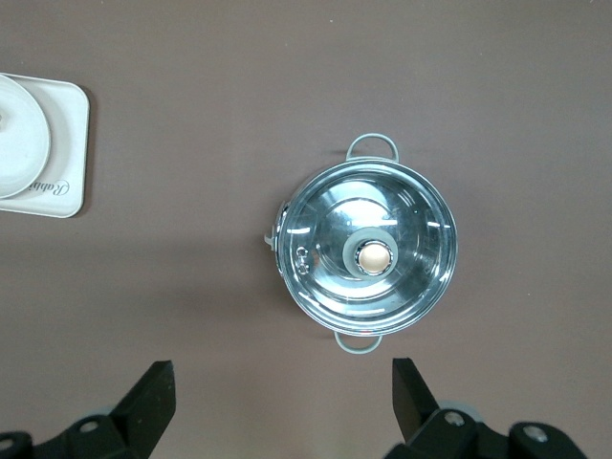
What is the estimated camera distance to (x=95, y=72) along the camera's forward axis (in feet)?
1.953

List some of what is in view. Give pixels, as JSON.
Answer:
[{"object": "glass lid", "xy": [367, 253]}]

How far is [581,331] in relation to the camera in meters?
0.652

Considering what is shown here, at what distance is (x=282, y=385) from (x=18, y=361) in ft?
1.560

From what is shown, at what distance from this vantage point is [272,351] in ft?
2.153

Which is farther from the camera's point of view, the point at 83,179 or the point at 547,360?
the point at 547,360

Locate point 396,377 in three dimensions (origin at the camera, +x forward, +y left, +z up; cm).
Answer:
(13.9, -3.3, -5.5)

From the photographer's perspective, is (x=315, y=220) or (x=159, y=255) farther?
(x=159, y=255)

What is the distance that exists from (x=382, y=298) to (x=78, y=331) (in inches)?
20.96

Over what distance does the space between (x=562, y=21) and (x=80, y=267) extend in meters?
0.895

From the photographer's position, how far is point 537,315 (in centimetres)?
64.8

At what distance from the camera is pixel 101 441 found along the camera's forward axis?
0.318 feet

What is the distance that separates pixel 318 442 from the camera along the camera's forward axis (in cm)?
67.9

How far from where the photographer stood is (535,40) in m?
0.589

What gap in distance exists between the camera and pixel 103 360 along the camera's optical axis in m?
0.659

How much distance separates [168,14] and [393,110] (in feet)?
1.284

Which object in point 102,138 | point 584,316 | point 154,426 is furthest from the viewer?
point 584,316

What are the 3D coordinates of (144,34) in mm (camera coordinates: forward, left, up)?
(588, 262, 315)
